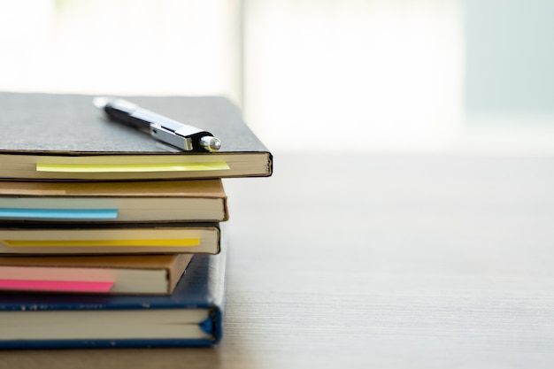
Estimate, in the real 3D scene, the distance from the pen at x=158, y=126 to the yellow sticky note at x=132, y=168.
Around 49 mm.
Depth to the pen, please.
Around 458 mm.
What's the 3D distance pixel x=82, y=164 to pixel x=502, y=272?
Around 211 mm.
How far back from the lens is pixel x=82, y=164?
Around 413 mm.
